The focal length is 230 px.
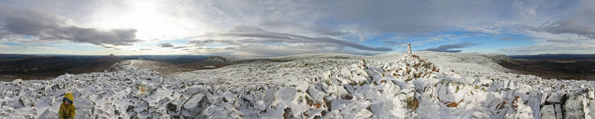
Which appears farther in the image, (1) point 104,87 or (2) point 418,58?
(2) point 418,58

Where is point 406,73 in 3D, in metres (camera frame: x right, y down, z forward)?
(7.16, 0.92, 15.05)

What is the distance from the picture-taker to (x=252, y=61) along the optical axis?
7906 centimetres

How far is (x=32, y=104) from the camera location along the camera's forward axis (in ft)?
32.2

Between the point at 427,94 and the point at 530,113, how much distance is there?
12.9 feet

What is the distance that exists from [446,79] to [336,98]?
657 cm

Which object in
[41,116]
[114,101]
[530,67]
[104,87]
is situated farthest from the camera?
[530,67]

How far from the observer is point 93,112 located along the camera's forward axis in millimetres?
9477

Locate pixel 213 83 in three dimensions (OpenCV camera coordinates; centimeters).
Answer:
(-934, 267, 2548)

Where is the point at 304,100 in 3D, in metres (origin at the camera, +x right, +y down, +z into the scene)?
(0.31, 1.95, 11.02)

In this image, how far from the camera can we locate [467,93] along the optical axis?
416 inches

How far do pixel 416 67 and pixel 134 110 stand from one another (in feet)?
56.7

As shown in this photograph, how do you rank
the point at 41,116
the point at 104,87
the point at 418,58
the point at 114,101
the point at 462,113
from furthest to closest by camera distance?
the point at 418,58
the point at 104,87
the point at 114,101
the point at 462,113
the point at 41,116

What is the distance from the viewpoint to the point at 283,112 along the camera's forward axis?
10.4 m

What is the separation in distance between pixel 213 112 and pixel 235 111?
34.8 inches

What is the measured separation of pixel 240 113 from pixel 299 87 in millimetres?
3977

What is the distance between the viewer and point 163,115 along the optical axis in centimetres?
1009

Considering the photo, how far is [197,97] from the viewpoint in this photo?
9930 millimetres

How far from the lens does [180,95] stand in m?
13.9

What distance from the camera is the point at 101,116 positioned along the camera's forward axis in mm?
9297

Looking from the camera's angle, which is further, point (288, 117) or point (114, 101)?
point (114, 101)

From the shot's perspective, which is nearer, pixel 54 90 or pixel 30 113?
pixel 30 113

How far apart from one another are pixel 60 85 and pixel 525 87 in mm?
27762
